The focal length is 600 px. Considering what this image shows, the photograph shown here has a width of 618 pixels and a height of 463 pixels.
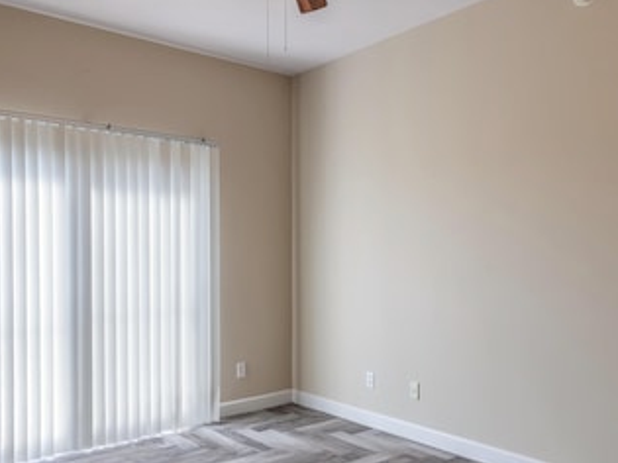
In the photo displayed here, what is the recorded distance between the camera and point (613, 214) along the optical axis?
3.15m

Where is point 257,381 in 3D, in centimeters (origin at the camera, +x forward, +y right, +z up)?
(495, -43, -126)

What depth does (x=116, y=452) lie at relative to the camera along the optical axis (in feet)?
12.8

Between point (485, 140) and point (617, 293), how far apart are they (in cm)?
120

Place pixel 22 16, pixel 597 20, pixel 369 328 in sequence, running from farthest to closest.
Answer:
1. pixel 369 328
2. pixel 22 16
3. pixel 597 20

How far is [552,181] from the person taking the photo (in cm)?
342

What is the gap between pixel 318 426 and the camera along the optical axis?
450 centimetres

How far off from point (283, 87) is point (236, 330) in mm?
2100

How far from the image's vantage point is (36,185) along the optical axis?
3.74 m

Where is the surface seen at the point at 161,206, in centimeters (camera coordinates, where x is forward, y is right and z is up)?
(434, -107, 17)

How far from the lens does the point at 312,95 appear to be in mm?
5059

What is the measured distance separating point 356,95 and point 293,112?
29.1 inches

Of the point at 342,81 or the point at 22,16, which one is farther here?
the point at 342,81

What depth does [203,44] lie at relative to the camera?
4.50 meters

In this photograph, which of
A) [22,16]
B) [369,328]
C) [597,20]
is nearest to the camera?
[597,20]

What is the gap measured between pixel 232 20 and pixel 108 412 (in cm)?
277

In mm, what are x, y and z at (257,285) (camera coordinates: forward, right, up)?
(4956, -429, -455)

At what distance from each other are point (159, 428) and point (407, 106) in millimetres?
2912

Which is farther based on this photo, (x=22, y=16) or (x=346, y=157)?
(x=346, y=157)

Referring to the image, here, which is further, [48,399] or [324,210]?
[324,210]

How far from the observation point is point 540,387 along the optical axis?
3.43m

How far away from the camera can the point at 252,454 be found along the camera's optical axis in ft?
12.8

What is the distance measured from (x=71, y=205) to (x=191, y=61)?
58.4 inches
